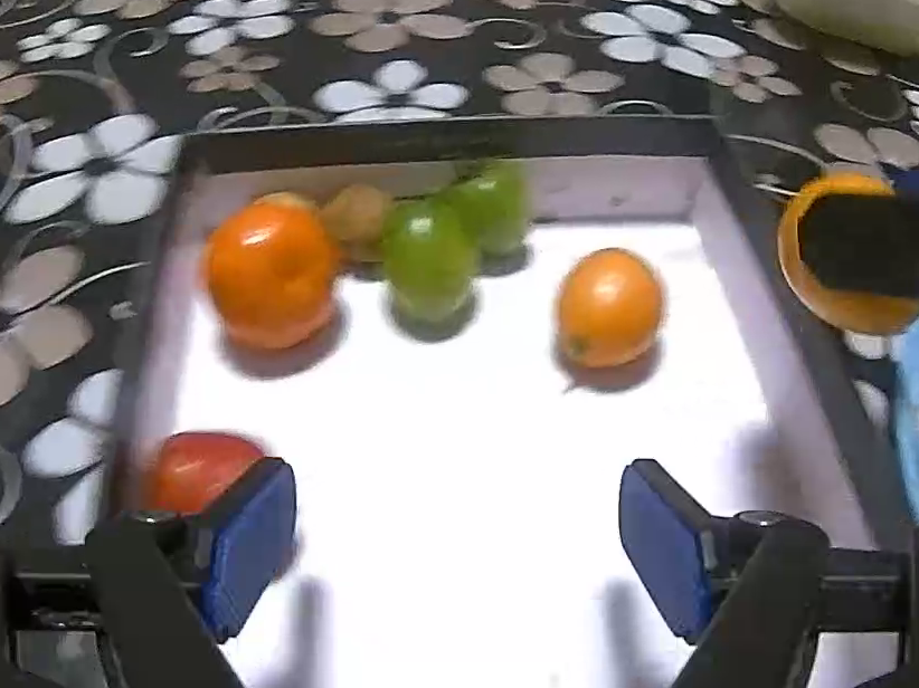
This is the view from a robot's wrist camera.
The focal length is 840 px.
### After spinning the image half a turn, is the orange fruit at (273, 287) on the right-hand side?
yes

### If you kept only the pixel columns with index above width / 2, would the orange fruit at (273, 287) still be visible?
no

